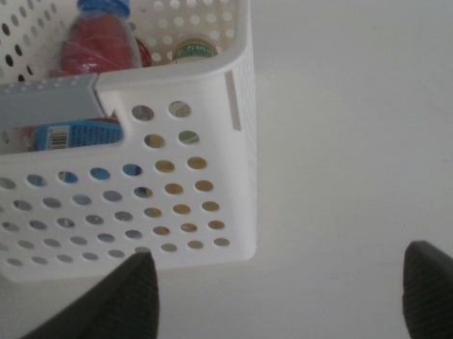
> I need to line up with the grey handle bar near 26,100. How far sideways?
102 millimetres to the left
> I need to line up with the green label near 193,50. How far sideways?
68 millimetres to the left
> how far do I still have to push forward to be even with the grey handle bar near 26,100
73 millimetres
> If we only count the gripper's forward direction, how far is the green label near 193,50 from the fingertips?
275 millimetres
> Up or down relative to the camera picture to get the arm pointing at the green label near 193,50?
Up
